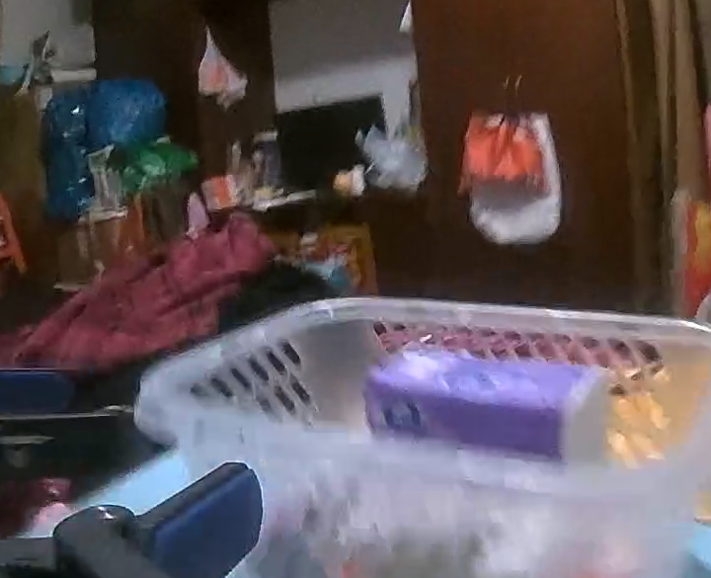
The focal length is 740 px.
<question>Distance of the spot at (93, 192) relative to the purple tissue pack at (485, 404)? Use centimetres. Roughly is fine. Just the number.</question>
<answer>324</answer>
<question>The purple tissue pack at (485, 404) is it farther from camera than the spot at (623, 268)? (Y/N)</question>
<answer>N</answer>
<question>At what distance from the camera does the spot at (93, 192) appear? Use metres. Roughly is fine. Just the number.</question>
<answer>3.28</answer>
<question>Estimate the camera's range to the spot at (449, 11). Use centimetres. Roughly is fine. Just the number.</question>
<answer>255</answer>
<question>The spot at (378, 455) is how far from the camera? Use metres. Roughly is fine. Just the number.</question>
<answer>0.28</answer>
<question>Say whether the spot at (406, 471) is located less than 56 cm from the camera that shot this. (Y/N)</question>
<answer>Y</answer>
